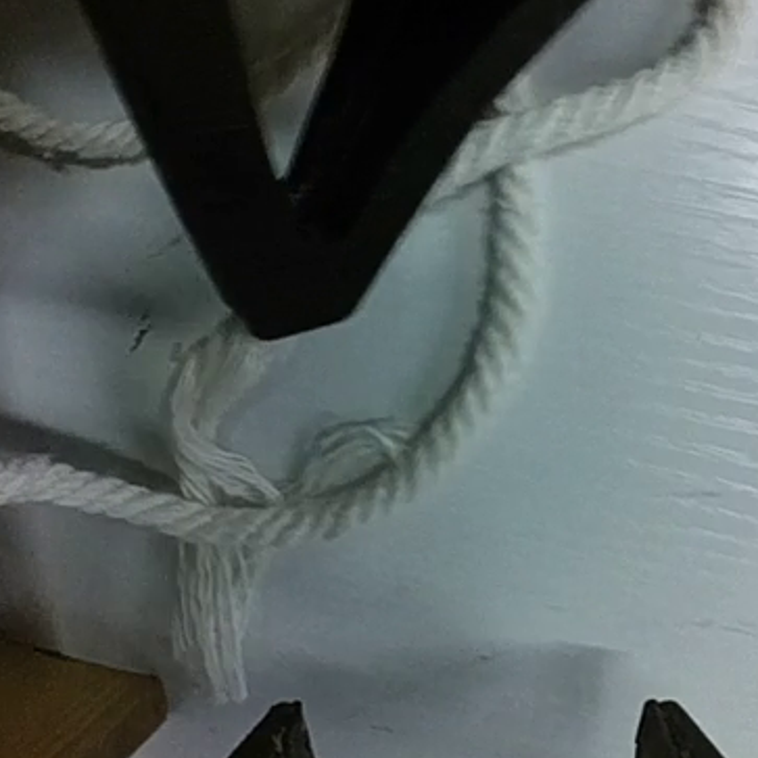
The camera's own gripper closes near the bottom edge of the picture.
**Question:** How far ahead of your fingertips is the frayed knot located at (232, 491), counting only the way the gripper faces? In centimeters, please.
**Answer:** The approach depth from the fingertips to the frayed knot located at (232, 491) is about 3.5 cm.

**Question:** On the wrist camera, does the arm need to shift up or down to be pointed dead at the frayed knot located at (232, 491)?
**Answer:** Per the wrist feed, pointing the jaws at the frayed knot located at (232, 491) needs a move up.

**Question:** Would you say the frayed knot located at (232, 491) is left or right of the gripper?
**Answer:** To grasp the frayed knot located at (232, 491), the jaws have to slide left.

